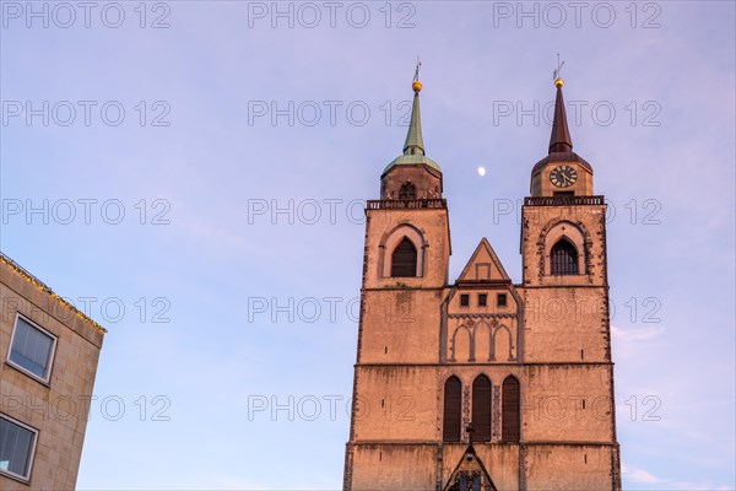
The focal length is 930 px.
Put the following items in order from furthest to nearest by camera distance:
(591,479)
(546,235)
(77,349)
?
(546,235)
(591,479)
(77,349)

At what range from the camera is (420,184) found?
4609 centimetres

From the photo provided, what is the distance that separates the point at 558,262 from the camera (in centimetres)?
4284

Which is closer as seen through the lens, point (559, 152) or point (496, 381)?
point (496, 381)

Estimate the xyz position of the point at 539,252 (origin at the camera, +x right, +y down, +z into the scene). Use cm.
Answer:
(788, 31, 4272)

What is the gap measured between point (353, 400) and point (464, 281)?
294 inches

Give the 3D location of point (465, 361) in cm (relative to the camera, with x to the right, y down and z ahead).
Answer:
(421, 501, 4006)

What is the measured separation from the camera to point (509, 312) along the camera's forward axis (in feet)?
135

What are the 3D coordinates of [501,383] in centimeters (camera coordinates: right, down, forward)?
(565, 586, 3938)

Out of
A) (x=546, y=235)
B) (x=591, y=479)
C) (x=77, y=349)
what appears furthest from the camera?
(x=546, y=235)

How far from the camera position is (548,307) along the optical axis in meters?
41.1

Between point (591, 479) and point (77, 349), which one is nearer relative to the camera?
point (77, 349)

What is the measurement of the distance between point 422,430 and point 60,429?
748 inches

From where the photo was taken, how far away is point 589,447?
37.2 meters

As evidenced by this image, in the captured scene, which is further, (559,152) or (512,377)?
(559,152)

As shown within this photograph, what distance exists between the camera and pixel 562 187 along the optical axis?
4519cm

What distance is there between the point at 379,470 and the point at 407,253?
10.7 metres

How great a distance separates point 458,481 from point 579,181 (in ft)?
54.2

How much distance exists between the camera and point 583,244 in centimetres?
4284

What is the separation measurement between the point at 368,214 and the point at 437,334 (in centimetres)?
765

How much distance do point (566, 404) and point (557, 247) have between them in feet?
26.9

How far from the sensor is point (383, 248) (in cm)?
4391

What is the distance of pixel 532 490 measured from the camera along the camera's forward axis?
36719mm
